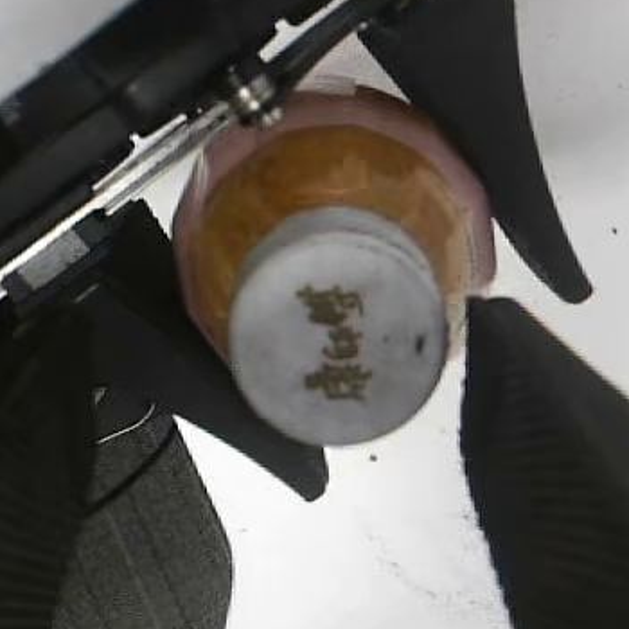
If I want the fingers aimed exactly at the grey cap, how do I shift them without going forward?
0.3in to the right / 0.3in up
